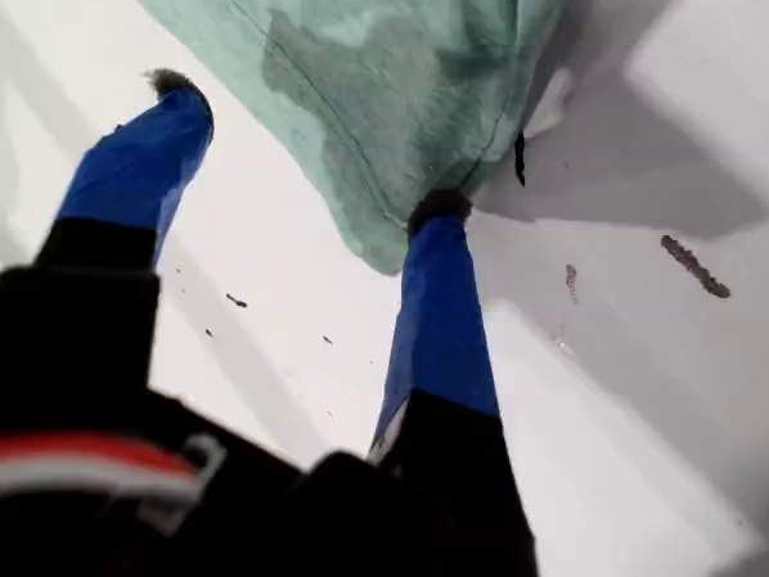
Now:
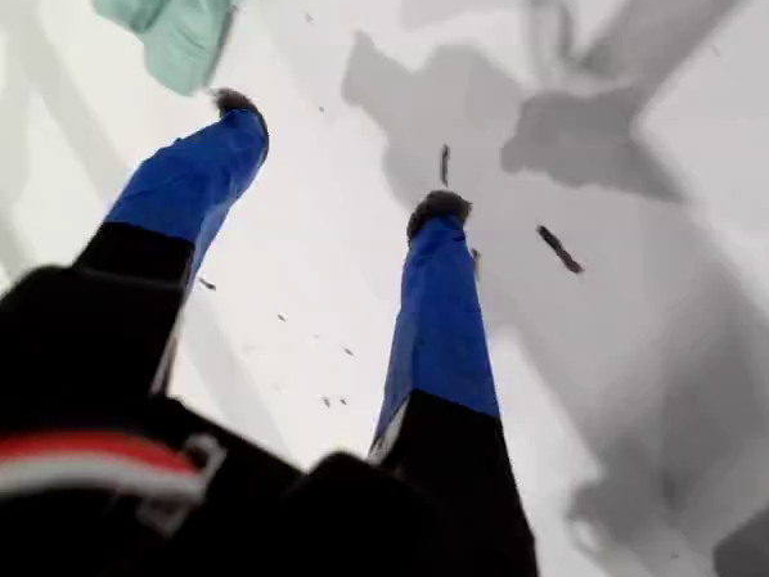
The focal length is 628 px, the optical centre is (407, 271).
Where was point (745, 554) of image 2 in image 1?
out of view
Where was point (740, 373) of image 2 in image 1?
out of view
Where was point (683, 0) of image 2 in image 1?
out of view
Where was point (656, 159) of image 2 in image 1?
out of view
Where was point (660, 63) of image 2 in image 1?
out of view
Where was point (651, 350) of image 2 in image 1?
out of view
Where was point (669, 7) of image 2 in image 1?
out of view
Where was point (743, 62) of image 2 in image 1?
out of view
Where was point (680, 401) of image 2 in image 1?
out of view
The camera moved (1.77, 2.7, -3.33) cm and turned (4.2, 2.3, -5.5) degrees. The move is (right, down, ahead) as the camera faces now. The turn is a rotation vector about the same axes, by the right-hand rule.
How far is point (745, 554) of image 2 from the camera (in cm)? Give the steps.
Match in image 1: out of view, so can't triangulate
Depth by eye: about 18.2 cm
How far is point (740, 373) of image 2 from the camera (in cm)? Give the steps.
Match in image 1: out of view, so can't triangulate
Depth by eye: about 16.7 cm
